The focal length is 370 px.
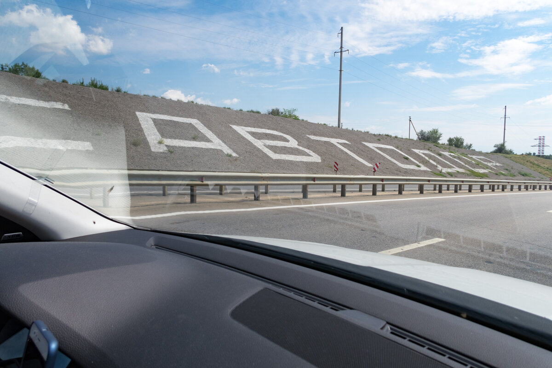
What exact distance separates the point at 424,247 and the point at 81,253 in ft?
16.7

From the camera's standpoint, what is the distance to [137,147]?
2391 cm

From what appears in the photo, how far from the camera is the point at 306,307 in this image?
1703mm

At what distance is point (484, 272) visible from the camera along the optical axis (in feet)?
7.91

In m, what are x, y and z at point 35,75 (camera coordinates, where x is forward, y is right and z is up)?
(4.39, -2.89, 1.31)

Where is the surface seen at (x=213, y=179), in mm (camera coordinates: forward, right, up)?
(10234, -1757, 122)

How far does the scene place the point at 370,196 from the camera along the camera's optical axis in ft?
47.4

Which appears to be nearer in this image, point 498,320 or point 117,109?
point 498,320

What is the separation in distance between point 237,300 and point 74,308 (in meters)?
0.76

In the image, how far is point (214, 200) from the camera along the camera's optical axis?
1030 centimetres

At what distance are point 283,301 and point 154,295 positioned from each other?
651mm

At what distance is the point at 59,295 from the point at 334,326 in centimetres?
132

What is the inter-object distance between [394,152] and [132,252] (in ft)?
145

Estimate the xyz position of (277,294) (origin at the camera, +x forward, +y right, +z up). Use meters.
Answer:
(1.87, 0.01, -0.57)

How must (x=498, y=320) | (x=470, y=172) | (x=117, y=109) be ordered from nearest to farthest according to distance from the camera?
(x=498, y=320) < (x=117, y=109) < (x=470, y=172)

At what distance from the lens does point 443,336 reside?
4.77 ft

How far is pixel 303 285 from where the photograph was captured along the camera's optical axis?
1.98m

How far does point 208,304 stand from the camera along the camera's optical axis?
176 centimetres

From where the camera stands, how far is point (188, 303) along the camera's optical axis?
5.78ft

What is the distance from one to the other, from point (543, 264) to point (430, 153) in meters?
47.7

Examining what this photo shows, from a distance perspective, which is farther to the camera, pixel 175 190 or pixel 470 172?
pixel 470 172

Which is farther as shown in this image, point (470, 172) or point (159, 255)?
point (470, 172)

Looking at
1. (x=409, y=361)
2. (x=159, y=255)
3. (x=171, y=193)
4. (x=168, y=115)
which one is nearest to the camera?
(x=409, y=361)
